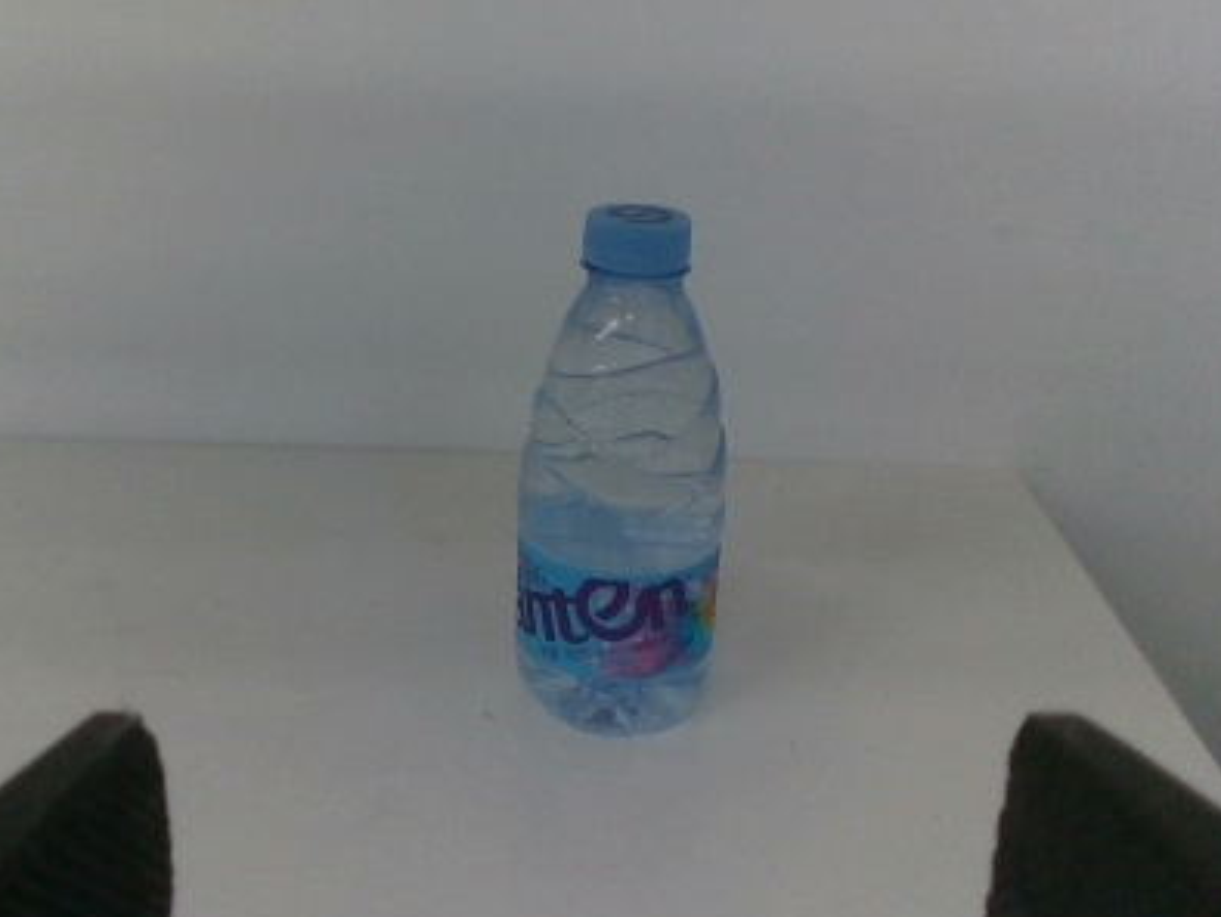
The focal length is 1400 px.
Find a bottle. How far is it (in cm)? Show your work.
Location: (615, 478)
Opposite edges: (612, 732), (634, 206)
Size in the image = √((634 - 612)² + (732 - 206)²) = 526 px
Real size ≈ 16.9 cm
Depth = focal length · real size / size in the image = 1400 · 16.9 / 526 = 45.0 cm
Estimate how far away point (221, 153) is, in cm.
63.1
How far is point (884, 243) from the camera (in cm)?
63.7
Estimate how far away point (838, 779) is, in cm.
44.4
